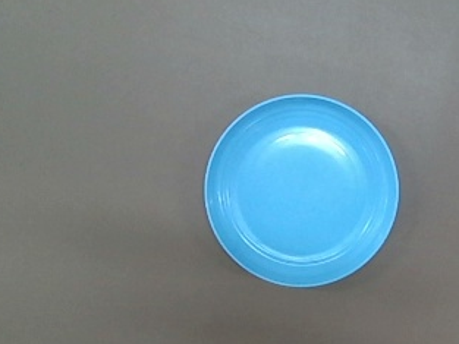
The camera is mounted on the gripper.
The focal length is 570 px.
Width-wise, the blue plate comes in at 19.6 cm.
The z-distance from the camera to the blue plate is 59.4 cm.
